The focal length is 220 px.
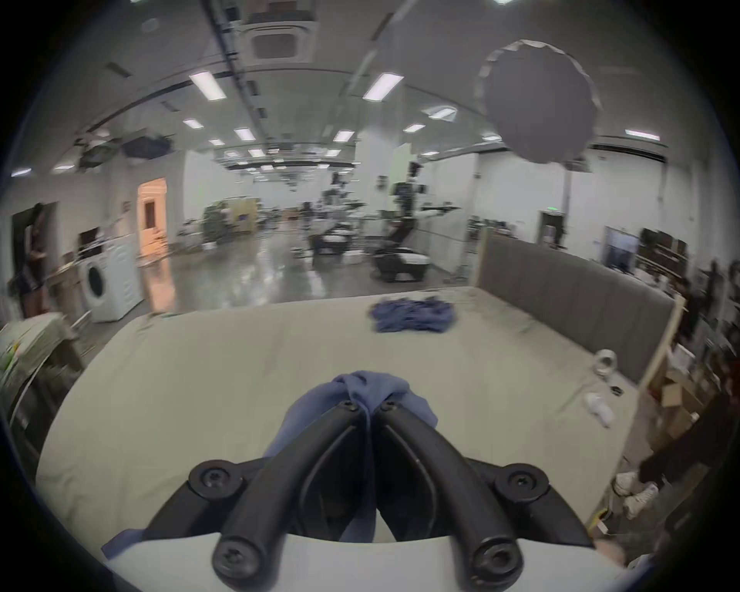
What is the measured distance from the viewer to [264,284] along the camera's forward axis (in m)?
2.596

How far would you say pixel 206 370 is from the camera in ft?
1.613

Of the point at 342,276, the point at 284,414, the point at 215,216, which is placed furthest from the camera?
the point at 215,216

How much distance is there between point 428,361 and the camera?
24.59 inches

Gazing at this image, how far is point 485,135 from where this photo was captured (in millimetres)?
6109

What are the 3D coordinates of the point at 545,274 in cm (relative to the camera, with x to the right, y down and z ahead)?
(83.6, -10.6, 82.7)

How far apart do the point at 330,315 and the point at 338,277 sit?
6.777ft

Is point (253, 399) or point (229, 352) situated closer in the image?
point (253, 399)

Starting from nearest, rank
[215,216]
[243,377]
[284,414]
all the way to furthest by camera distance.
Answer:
[284,414]
[243,377]
[215,216]

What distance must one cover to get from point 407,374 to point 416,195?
233.6 centimetres

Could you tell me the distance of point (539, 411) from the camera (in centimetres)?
40.6

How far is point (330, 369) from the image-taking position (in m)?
0.572

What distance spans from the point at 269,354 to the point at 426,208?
98.26 inches

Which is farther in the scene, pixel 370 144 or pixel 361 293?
pixel 370 144

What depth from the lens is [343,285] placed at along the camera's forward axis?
261.4cm

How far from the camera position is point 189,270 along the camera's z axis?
3148 mm

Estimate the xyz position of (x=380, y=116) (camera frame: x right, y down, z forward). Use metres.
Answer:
(0.291, -5.182, 4.887)

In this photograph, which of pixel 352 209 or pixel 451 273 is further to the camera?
pixel 352 209

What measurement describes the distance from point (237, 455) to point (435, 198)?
3.750 m

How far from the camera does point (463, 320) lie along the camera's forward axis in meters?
0.872

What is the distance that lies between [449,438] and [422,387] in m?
0.164

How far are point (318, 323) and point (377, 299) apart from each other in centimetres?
34.3

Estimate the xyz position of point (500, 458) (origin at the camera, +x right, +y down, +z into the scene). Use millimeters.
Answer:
(263, 325, 311)
